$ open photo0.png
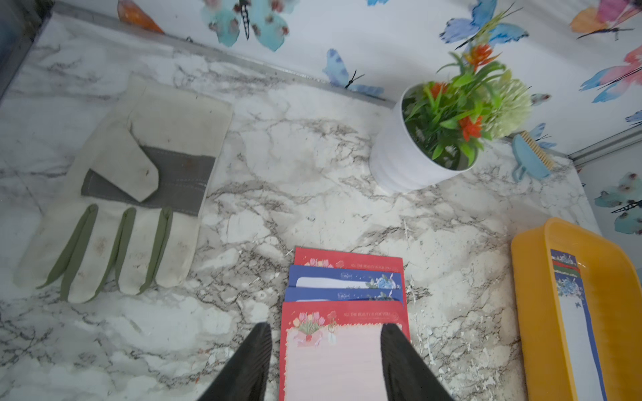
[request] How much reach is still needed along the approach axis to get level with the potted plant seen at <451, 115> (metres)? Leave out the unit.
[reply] 0.190
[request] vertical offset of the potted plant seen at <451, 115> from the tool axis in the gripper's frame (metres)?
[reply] up 0.060
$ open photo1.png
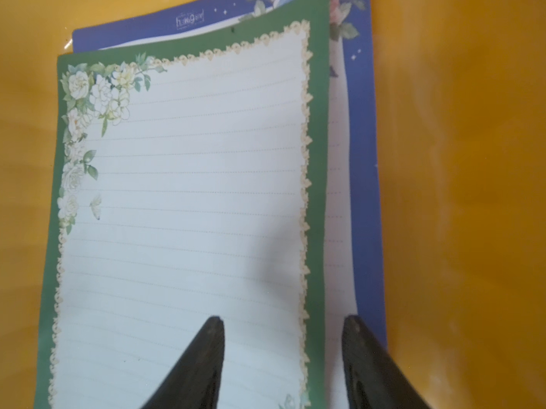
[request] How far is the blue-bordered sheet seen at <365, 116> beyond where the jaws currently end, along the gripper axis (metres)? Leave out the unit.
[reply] 0.040
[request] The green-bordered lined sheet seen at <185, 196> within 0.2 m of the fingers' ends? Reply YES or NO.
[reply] YES
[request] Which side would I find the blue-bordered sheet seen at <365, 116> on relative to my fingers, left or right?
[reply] right
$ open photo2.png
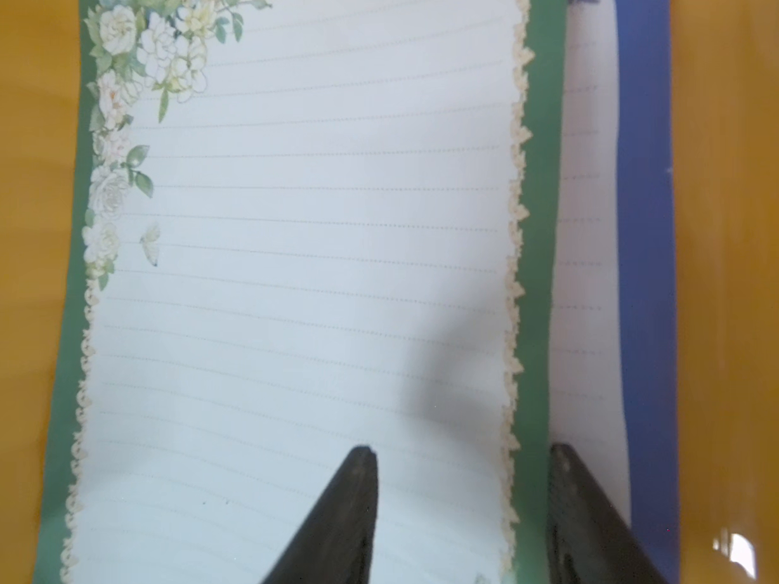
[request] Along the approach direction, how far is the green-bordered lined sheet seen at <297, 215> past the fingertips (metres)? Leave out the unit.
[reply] 0.046
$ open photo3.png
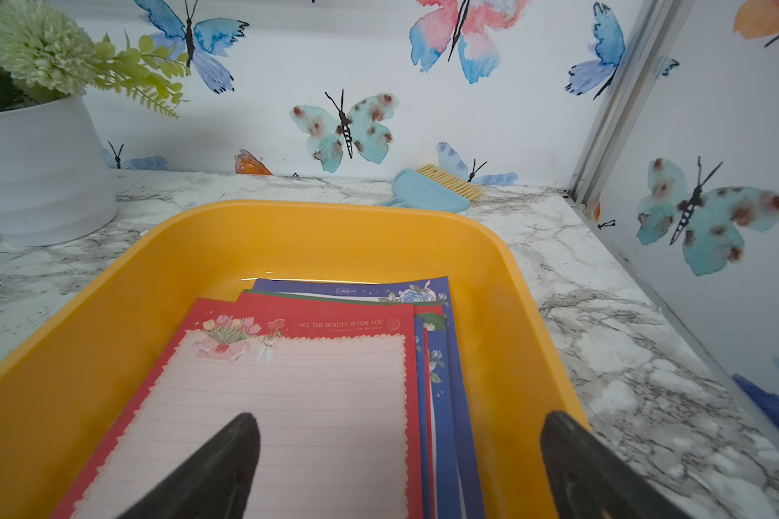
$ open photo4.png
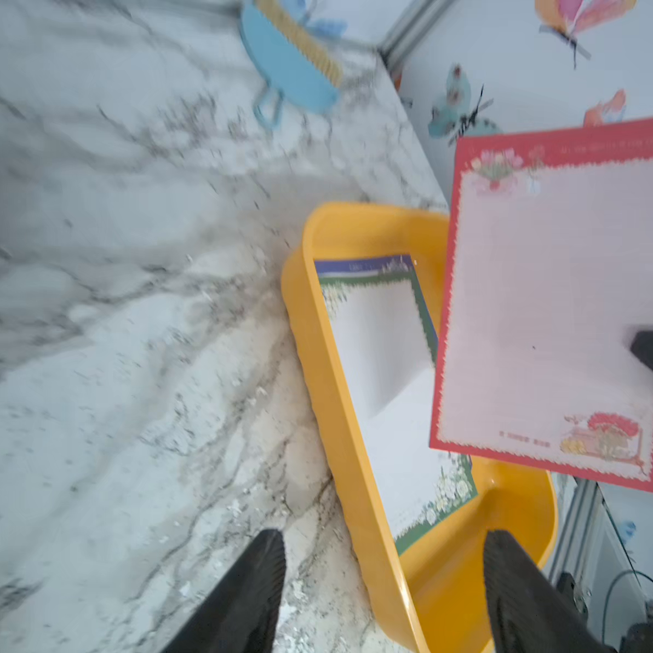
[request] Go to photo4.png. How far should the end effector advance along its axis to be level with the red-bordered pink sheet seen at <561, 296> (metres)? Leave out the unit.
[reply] 0.183
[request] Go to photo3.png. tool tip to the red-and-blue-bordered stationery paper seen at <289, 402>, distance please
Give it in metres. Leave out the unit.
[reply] 0.110
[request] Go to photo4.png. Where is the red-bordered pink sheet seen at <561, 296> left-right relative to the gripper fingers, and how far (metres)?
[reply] right 0.129
